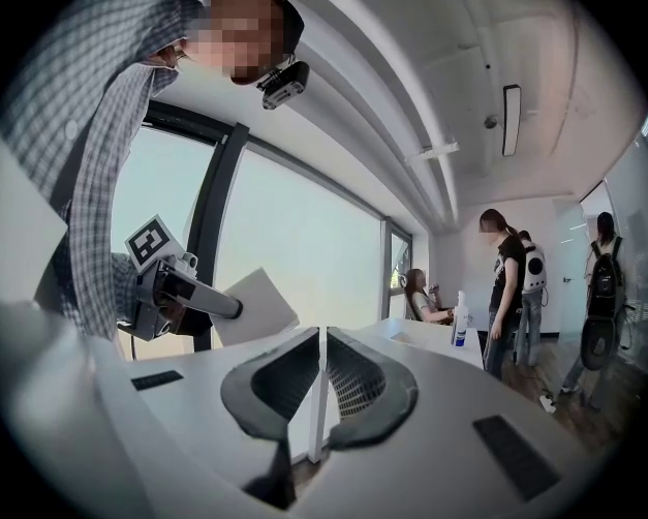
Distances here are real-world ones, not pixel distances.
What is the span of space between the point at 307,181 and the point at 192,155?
2.520 ft

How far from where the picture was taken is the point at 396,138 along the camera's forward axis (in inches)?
33.68

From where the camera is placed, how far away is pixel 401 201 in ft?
4.564

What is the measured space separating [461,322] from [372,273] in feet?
3.786

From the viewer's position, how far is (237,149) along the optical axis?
61.7 centimetres

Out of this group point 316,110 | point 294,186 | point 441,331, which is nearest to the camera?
point 316,110

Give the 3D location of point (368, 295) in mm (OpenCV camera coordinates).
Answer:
(464, 375, 1581)

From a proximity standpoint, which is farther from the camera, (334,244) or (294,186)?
(334,244)

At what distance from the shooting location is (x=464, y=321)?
1.628 feet

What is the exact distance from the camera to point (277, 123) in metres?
0.633

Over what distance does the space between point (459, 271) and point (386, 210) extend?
2317mm

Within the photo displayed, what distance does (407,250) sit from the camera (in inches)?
93.68

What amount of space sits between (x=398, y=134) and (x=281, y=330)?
49.56 inches

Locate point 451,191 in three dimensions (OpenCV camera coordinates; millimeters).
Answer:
(1411, -743, 1360)

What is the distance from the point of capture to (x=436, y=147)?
0.829m

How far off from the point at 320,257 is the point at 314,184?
0.577 m

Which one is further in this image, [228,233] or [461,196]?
[461,196]

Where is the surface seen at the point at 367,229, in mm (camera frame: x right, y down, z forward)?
(465, -326, 1618)

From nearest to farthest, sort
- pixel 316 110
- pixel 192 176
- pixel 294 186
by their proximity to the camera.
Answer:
pixel 192 176 < pixel 316 110 < pixel 294 186

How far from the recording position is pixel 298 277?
3.394 ft

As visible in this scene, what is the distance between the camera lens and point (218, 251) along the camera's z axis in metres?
0.676

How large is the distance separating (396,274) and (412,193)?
114.8cm

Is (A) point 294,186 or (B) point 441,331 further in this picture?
(A) point 294,186
